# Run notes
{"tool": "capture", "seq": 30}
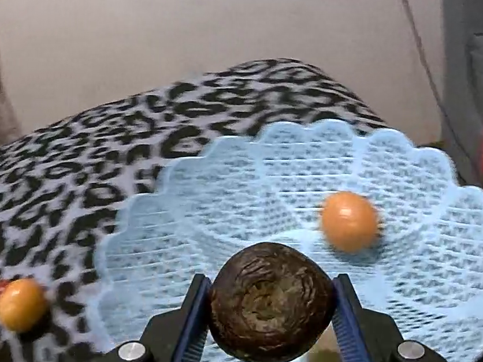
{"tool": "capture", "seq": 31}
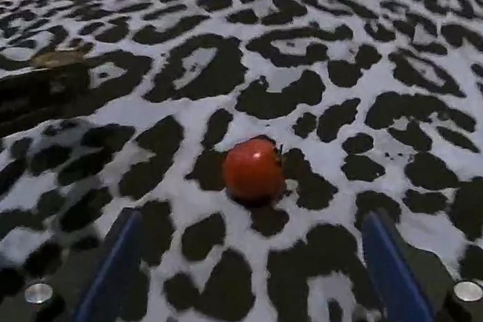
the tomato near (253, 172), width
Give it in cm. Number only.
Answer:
2.9
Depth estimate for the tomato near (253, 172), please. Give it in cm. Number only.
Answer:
18.0
